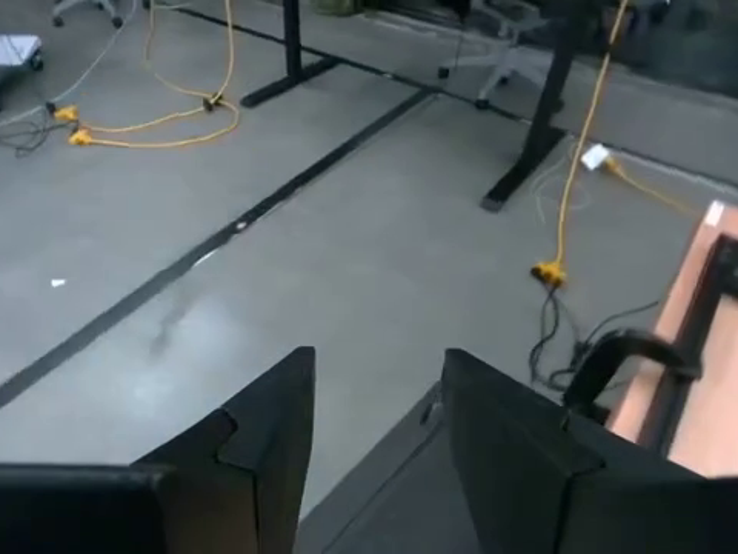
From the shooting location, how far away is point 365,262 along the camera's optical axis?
5.828ft

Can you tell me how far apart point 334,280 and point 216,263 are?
42.7 centimetres

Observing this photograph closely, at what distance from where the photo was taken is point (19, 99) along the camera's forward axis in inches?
97.58

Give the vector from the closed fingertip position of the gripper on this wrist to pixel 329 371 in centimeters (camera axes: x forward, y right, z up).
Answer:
(133.9, -11.9, -25.6)

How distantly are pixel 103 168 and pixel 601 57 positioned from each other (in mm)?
2710

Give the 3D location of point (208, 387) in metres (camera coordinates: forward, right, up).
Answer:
(1.385, -0.461, -0.314)

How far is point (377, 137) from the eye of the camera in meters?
2.373

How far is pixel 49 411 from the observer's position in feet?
4.230

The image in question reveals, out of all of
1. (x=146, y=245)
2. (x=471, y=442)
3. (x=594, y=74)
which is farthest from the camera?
(x=594, y=74)

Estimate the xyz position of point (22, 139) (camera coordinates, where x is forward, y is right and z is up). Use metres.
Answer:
(2.216, -1.640, 0.652)

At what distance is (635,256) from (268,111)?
1.781 metres

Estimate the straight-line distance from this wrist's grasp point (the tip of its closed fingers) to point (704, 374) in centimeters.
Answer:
49.0

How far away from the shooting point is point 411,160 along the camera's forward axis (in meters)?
2.248

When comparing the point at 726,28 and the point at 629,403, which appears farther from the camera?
the point at 726,28

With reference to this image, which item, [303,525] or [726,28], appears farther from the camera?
[726,28]

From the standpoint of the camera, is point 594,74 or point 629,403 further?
point 594,74

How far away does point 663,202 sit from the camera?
2.126m

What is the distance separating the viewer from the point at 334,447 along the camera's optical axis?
1.291 metres

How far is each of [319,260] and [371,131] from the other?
0.935 m

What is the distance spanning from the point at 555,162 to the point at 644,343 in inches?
79.29

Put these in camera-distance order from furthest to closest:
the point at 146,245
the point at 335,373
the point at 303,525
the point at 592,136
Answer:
the point at 592,136 → the point at 146,245 → the point at 335,373 → the point at 303,525

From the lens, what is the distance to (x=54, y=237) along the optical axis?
1766mm

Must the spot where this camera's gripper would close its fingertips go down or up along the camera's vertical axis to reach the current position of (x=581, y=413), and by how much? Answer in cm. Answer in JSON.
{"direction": "down", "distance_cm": 12.6}

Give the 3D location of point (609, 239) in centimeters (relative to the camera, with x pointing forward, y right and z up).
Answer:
(194.9, 90.3, 14.2)

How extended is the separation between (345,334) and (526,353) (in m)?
0.556

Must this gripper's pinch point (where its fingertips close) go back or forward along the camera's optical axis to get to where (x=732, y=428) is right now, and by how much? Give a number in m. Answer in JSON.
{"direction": "forward", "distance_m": 0.335}

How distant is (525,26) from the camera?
250.0 centimetres
